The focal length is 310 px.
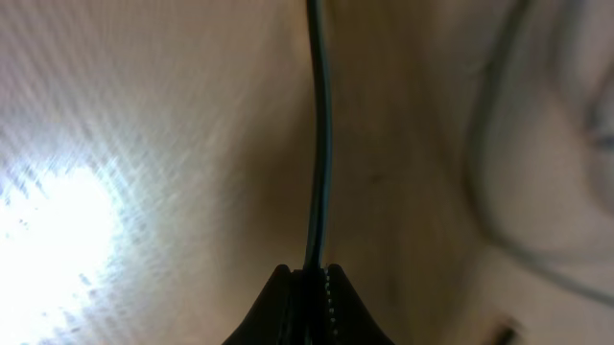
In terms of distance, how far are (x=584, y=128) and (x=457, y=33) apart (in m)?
0.104

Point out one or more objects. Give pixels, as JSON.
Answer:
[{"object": "black cable", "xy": [324, 144]}]

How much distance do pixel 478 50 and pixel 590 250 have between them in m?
0.157

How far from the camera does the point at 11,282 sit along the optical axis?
106 mm

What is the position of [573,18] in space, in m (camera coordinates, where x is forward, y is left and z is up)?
(0.157, -0.134, 0.078)

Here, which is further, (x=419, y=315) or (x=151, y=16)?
(x=419, y=315)

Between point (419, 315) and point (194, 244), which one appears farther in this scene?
point (419, 315)

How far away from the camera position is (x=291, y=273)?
0.086 meters

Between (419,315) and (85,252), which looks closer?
(85,252)

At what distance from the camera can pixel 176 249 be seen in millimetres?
120

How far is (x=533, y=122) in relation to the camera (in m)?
0.162

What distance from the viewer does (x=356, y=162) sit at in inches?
5.35

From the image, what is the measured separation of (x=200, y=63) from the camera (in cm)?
11.0

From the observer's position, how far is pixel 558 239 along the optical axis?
0.610 feet

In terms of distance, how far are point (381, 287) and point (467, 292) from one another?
2.23 inches

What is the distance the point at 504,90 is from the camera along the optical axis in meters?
0.153

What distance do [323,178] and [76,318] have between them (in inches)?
4.22

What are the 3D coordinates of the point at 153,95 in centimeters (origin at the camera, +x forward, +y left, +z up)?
(10.8, 5.4, 2.7)
